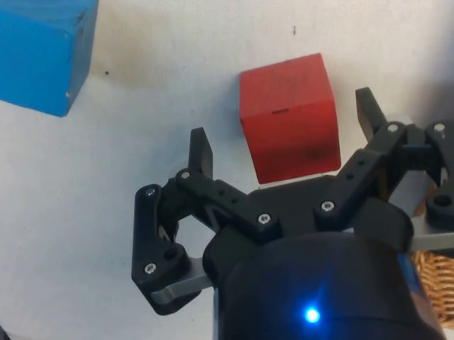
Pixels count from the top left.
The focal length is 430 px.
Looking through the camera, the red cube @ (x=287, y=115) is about 22.1cm away.
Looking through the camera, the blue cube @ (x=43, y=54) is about 20.2cm away.
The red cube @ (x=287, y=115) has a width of 4.8cm.
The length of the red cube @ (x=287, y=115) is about 6.8cm.
